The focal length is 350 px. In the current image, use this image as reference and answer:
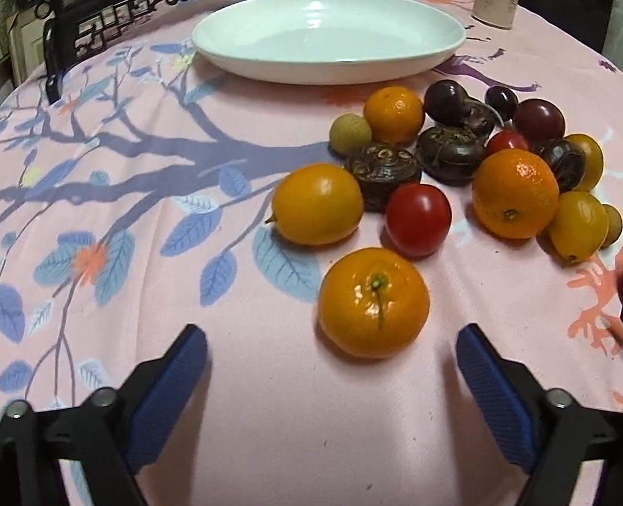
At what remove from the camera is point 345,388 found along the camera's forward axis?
12.3 cm

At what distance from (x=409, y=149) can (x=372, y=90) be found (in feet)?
0.244

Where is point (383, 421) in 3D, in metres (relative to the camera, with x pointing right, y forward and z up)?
(0.026, 0.115, -0.063)

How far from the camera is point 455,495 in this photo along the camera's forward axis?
0.311ft

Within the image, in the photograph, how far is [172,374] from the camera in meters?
0.090

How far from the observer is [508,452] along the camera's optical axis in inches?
2.61

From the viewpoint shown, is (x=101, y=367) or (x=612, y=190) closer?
(x=101, y=367)

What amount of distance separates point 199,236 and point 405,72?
0.582 feet

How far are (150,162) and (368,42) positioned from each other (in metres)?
0.235

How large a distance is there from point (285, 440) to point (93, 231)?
0.151 m

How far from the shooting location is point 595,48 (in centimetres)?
98.1

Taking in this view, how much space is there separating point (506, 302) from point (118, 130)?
0.922 feet

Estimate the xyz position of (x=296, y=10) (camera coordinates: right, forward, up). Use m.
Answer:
(-0.021, 0.337, 0.287)

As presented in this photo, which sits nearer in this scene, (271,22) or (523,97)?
(523,97)

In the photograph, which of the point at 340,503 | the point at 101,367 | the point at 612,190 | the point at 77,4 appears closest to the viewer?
the point at 340,503

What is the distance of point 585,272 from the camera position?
5.62 inches

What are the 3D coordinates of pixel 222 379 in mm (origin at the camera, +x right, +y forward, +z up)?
(-35, 126, -50)

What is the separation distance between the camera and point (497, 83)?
0.255 meters

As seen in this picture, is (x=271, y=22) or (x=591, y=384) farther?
(x=271, y=22)

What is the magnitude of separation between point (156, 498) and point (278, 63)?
241 millimetres

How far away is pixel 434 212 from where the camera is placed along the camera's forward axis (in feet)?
0.463

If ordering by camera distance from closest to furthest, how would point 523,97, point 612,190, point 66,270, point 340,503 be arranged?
point 340,503
point 66,270
point 612,190
point 523,97

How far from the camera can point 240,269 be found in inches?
6.07
